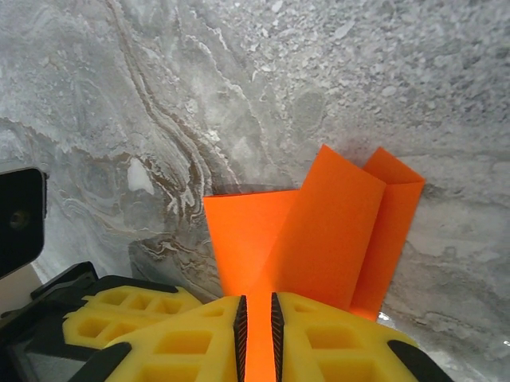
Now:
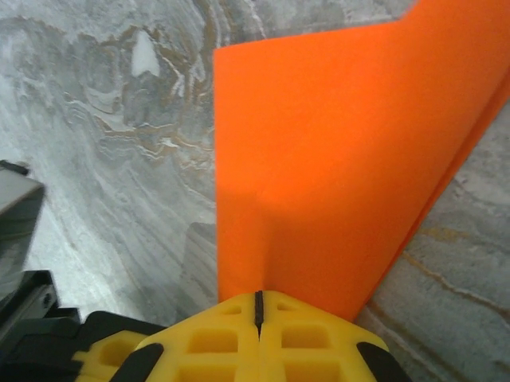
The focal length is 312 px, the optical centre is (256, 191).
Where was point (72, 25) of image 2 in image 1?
[65, 139]
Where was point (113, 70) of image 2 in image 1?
[110, 182]
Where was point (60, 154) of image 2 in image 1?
[59, 240]
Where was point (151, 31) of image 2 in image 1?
[144, 160]
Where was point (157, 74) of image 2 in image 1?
[152, 193]
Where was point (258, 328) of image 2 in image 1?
on the gripper
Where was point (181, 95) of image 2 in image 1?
[175, 212]
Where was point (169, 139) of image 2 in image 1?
[169, 243]
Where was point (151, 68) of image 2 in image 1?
[146, 187]
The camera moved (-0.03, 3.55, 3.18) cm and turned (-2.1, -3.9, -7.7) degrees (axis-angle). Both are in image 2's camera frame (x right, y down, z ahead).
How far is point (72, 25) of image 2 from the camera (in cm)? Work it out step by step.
Match in image 1: (65, 139)
Lens distortion: small
Corrected for the turn = (65, 139) rotated by (2.1, 3.9, 7.7) degrees = (101, 106)
Parallax in y = 106 - 25 = 81 px
Pixels from centre = 106 - 191 = -85 px
Depth = (focal length × move down - pixels from centre × move ahead) / parallax = (312 × 3.55 - (-85) × 3.18) / 81 = (1107.6 - (-270.3)) / 81 = 1377.9 / 81 = 17.0 cm
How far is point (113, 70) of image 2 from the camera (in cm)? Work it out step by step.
Match in image 1: (110, 182)
Lens distortion: small
Corrected for the turn = (110, 182) rotated by (2.1, 3.9, 7.7) degrees = (138, 153)
Parallax in y = 153 - 70 = 83 px
Pixels from centre = 153 - 191 = -38 px
Depth = (focal length × move down - pixels from centre × move ahead) / parallax = (312 × 3.55 - (-38) × 3.18) / 83 = (1107.6 - (-120.84)) / 83 = 1228.44 / 83 = 14.8 cm
